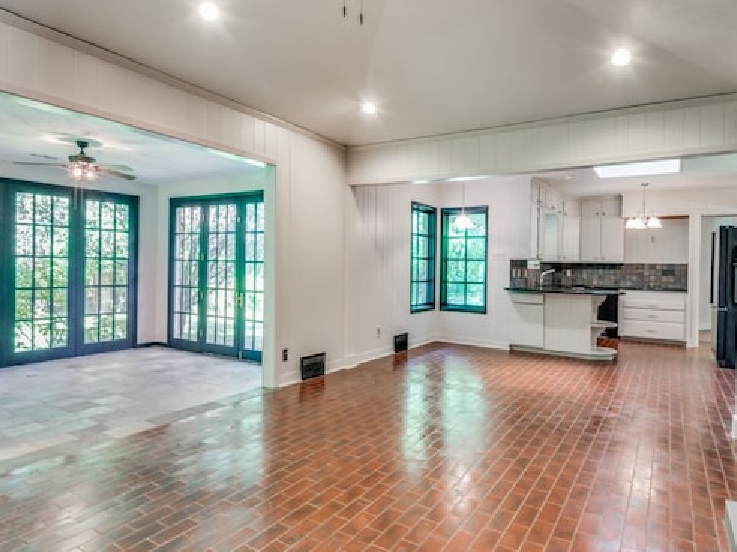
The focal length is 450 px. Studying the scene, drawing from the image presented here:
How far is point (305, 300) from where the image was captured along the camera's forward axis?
5431 millimetres

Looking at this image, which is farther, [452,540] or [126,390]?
[126,390]

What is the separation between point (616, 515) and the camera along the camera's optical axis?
2410 millimetres

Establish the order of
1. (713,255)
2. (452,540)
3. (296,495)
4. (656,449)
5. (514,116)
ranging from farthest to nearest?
(713,255), (514,116), (656,449), (296,495), (452,540)

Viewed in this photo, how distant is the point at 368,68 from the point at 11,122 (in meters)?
3.61

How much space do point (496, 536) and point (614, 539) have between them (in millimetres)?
616

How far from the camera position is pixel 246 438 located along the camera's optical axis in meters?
3.66

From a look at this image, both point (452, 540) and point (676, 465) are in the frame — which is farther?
point (676, 465)

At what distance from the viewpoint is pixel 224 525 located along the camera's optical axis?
2.46 meters

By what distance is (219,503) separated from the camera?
269 centimetres

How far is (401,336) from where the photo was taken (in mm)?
7008

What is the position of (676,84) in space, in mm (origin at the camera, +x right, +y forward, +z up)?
(2573, 3484, 1598)

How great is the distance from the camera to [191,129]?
13.6ft

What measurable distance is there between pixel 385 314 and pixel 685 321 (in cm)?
537

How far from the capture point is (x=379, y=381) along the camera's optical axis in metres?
5.30

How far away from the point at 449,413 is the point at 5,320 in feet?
19.8

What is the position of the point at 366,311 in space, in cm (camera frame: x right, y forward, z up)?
(1, 640, -50)

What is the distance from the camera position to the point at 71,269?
703 centimetres

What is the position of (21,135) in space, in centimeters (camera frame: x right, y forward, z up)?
(-369, 520, 151)

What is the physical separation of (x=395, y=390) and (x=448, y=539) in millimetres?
2679

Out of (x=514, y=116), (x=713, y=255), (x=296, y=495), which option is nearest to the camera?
(x=296, y=495)

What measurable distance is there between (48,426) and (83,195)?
4.30 m
